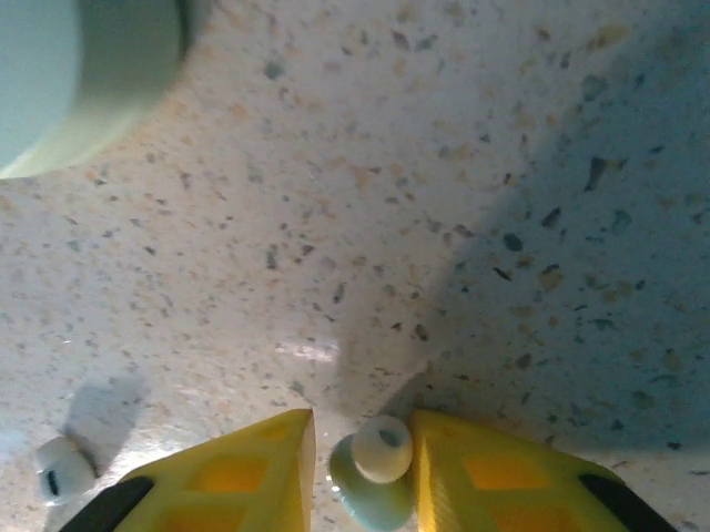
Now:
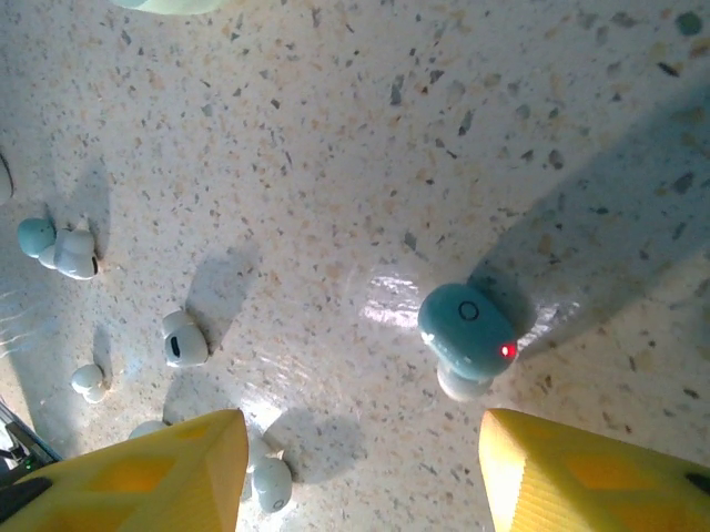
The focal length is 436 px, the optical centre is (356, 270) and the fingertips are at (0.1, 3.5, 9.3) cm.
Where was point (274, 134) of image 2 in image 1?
[151, 278]
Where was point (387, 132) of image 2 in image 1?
[266, 291]
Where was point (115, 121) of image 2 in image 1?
out of view
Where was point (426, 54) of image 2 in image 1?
[297, 230]
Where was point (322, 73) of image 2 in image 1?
[196, 231]
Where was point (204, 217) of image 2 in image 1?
[80, 346]
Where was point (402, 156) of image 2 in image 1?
[282, 314]
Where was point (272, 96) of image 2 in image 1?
[146, 243]
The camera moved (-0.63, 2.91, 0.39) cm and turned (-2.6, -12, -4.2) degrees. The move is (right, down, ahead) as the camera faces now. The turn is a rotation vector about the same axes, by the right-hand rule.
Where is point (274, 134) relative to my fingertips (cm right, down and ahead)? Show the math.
Same point in image 1: (151, 278)
Lens distortion: small
Corrected for the turn = (151, 278) rotated by (2.6, 12, 4.2) degrees = (254, 248)
Disparity in y = 248 - 134 = 114 px
Pixels from centre = 248 - 270 = -22 px
Depth = (focal length × move down - pixels from centre × move ahead) / disparity = (436 × 2.91 - (-22) × 0.39) / 114 = (1268.76 - (-8.58)) / 114 = 1277.34 / 114 = 11.2 cm
Right of the camera = (x - centre x) × depth / focal length = (274 - 356) × 11.2 / 436 = -2.1 cm
Down from the camera = (y - centre y) × depth / focal length = (134 - 270) × 11.2 / 436 = -3.5 cm
Offset = (right, down, depth) - fingertips = (-2.1, -3.5, 11.2) - (0.1, 3.5, 9.3) = (-2.2, -7.0, 1.9) cm
Would the fingertips close on that exact spot? no
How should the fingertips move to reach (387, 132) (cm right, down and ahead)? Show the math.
Same point in image 1: (266, 291)
Lens distortion: small
Corrected for the turn = (266, 291) rotated by (2.6, 12, 4.2) degrees = (358, 268)
Disparity in y = 268 - 132 = 136 px
Pixels from centre = 268 - 270 = -2 px
Depth = (focal length × move down - pixels from centre × move ahead) / disparity = (436 × 2.91 - (-2) × 0.39) / 136 = (1268.76 - (-0.78)) / 136 = 1269.54 / 136 = 9.3 cm
Right of the camera = (x - centre x) × depth / focal length = (387 - 356) × 9.3 / 436 = 0.7 cm
Down from the camera = (y - centre y) × depth / focal length = (132 - 270) × 9.3 / 436 = -2.9 cm
Offset = (right, down, depth) - fingertips = (0.7, -2.9, 9.3) - (0.1, 3.5, 9.3) = (0.6, -6.4, 0.0) cm
Would the fingertips close on that exact spot? no
